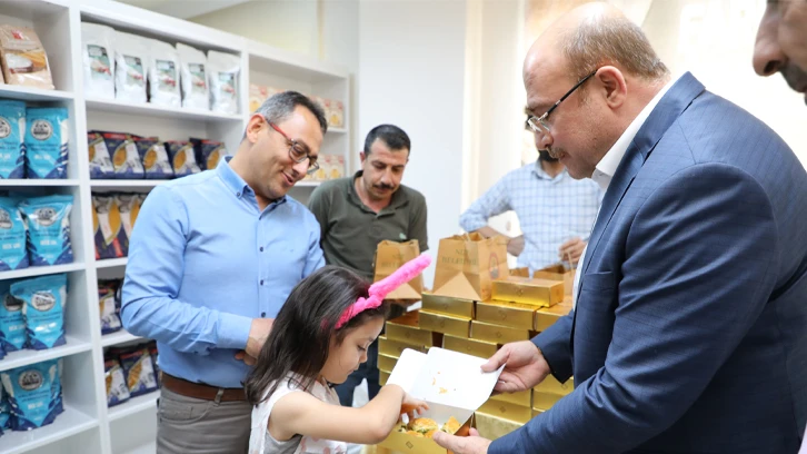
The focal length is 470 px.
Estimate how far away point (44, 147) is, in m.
2.152
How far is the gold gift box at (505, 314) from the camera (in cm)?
161.7
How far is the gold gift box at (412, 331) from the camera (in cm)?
182.7
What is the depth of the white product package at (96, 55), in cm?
231.6
